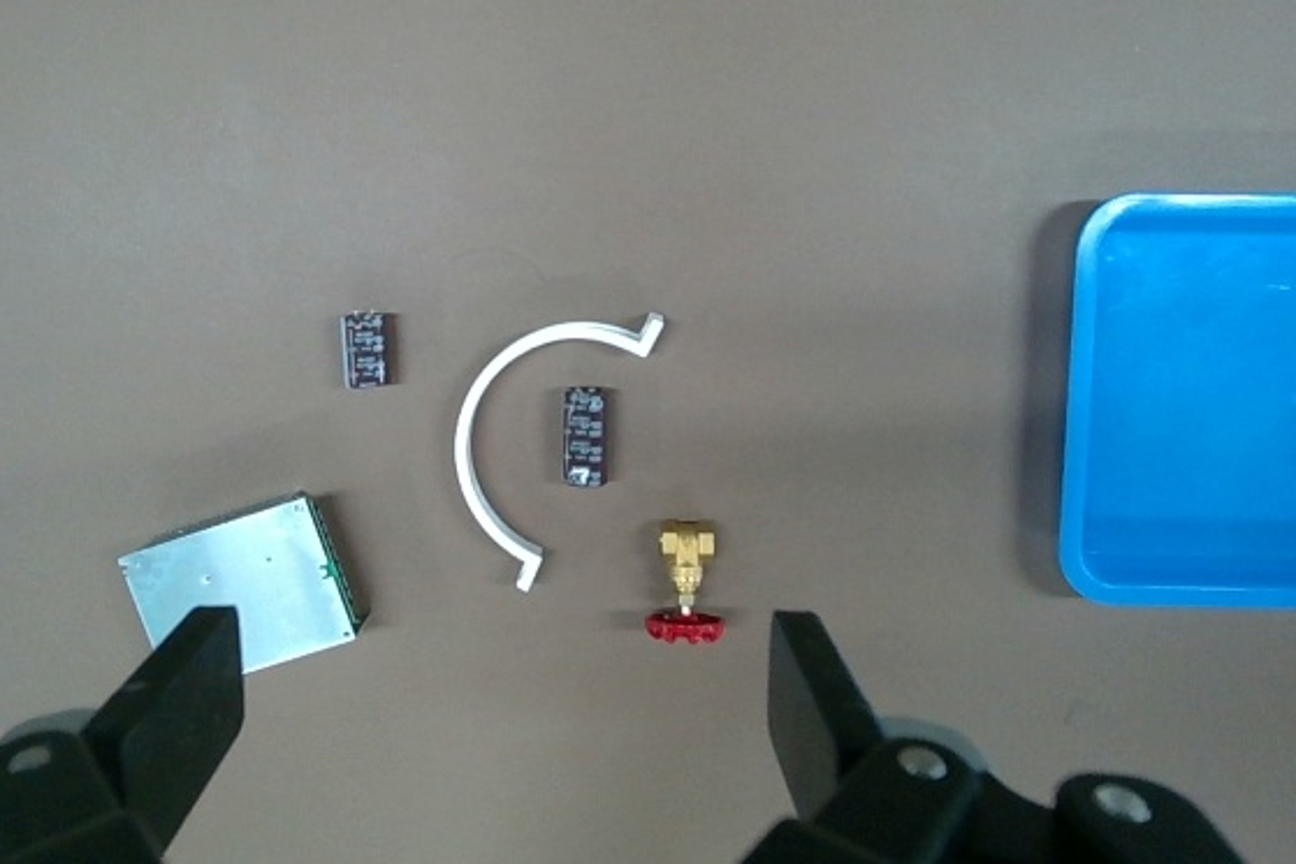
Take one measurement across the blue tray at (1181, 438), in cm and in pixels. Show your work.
Physical size ~ 26.0 cm
Edges: (1177, 195), (1177, 603)
Apparent size = 603 - 195 = 408 px
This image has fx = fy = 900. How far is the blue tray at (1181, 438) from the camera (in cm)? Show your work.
Depth = focal length * physical size / apparent size = 900 * 26.0 / 408 = 57.4 cm
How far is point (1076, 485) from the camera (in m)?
0.564
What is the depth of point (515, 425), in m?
0.601
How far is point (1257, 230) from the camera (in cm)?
57.6
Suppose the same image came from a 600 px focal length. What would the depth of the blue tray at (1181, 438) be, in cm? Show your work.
Depth = focal length * physical size / apparent size = 600 * 26.0 / 408 = 38.2 cm
